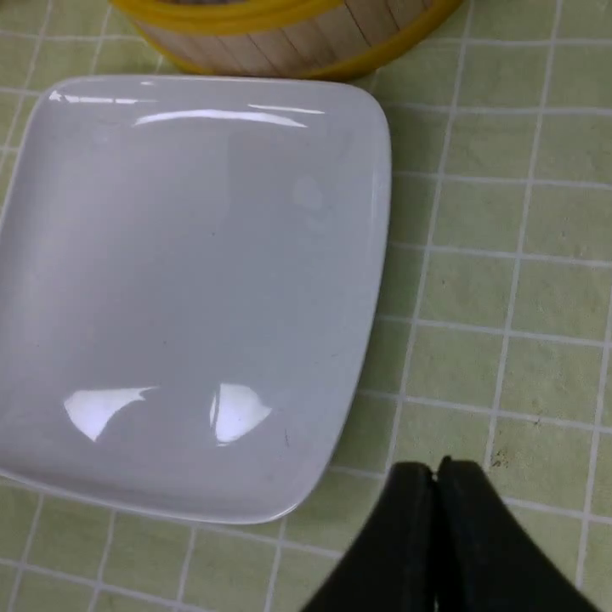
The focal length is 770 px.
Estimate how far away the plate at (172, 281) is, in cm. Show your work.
Actual span ≈ 24.0 cm
Edges: (124, 510), (224, 78)
Span in the image = √((224 − 124)² + (510 − 78)²) = 443 px
Depth = focal length × actual span ÷ span in the image = 770 × 24.0 ÷ 443 = 41.7 cm
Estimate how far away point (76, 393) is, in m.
0.426
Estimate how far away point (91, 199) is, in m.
0.456
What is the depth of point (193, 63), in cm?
44.1
